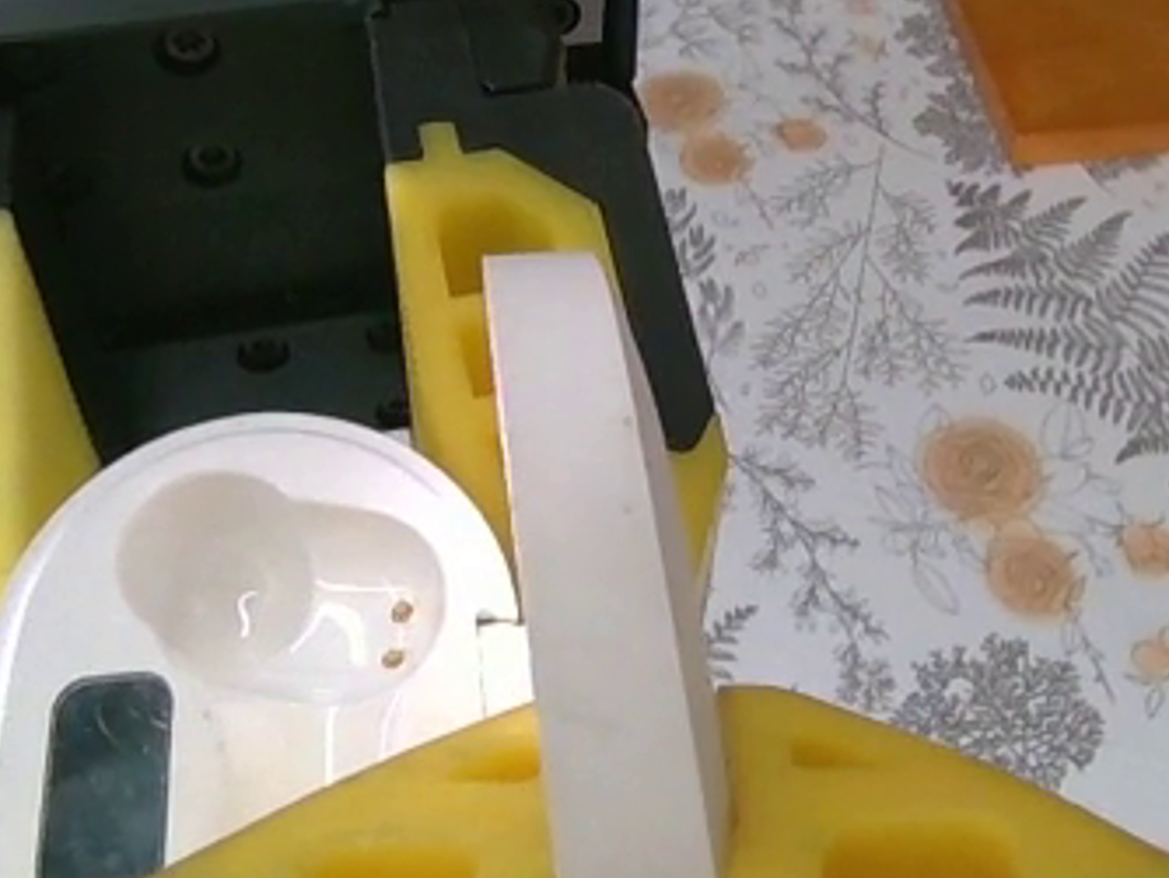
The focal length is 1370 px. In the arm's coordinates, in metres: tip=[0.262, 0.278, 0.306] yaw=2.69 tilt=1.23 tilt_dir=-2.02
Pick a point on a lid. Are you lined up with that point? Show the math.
Lid: at (607, 599)
Where the gripper would land if it went straight down: (650, 764)
Gap right in the image ~ -0.001 m
Gap up in the image ~ -0.002 m
Image right, in the arm's axes = (cos(yaw), sin(yaw)) = (cos(2.69), sin(2.69)) = (-0.900, 0.436)
Image up, in the arm's axes = (-sin(yaw), cos(yaw)) = (-0.436, -0.900)
Move = gap right * image right + gap up * image up = -0.001 * (-0.900, 0.436) + (-0.002) * (-0.436, -0.900) = (0.002, 0.001) m
Target = tip + move = (0.262, 0.278) + (0.002, 0.001) = (0.264, 0.279) m
Distance to move = sqrt(0.002**2 + 0.001**2) = 0.002 m
Lined up (within 0.02 m)? 0.002 < 0.02, so yes
